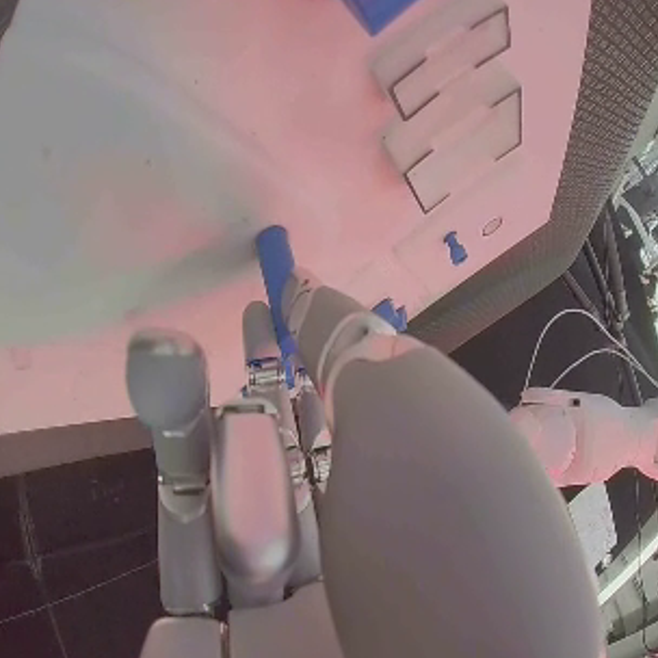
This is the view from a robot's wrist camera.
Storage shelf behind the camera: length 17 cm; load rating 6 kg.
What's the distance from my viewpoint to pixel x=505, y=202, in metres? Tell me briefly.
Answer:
About 0.213 meters.
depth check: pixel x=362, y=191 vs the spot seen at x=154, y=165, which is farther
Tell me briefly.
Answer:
Pixel x=362, y=191 sits farther back.
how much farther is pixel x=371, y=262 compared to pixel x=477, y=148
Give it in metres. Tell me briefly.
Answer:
Around 0.085 meters, I think.
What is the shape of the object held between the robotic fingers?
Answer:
It is an elongated, rounded bar resembling a cylinder.
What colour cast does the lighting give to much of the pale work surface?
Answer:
A pinkish cast
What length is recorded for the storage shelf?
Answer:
The recorded length of the storage shelf is 17 cm.
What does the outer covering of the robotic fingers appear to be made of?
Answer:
It appears to be made of smooth, hard plastic or coated metal.
